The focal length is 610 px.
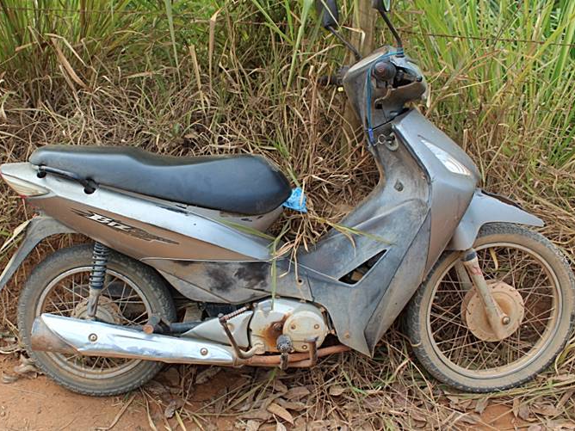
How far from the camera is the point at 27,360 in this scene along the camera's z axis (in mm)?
2465

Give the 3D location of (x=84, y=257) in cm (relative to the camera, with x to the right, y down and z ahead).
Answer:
(-75, 16, 221)

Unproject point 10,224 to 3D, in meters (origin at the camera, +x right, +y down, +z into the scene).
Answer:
(-1.16, 0.04, 2.50)

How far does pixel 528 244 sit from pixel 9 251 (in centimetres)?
212

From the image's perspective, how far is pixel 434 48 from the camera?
263cm

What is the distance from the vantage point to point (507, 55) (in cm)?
265

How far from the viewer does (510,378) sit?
2461mm

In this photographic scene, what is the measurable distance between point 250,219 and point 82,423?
1.02 meters

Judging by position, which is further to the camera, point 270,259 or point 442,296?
point 442,296

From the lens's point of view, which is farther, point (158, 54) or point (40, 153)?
point (158, 54)

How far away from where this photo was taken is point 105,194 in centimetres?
200

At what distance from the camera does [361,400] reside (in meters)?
2.39

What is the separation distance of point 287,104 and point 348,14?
423 mm

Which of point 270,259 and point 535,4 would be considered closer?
point 270,259

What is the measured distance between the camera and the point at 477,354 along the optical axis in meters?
2.61

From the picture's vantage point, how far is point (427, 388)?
246 cm

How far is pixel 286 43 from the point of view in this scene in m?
2.50

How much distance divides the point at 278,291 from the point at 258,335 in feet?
0.59

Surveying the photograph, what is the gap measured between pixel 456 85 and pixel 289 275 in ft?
3.67

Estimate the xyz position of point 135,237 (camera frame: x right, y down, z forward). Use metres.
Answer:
(-0.52, 0.08, 2.04)

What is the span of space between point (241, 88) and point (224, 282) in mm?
879
